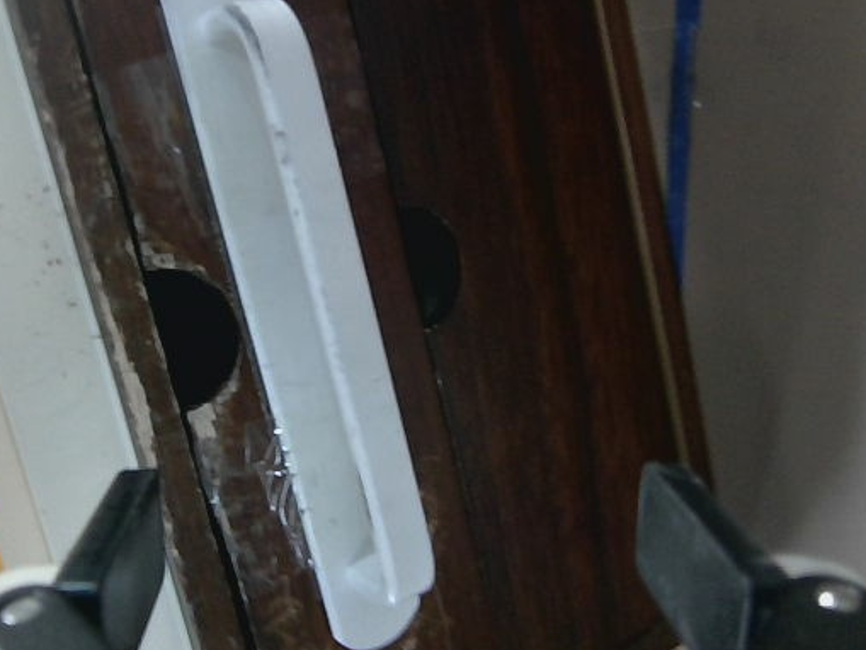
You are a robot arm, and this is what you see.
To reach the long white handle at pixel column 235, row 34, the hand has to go left.
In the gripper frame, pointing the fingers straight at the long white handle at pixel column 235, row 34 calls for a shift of 3.5 centimeters to the left and 8.7 centimeters up.
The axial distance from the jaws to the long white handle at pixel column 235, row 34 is 3.2 centimeters.
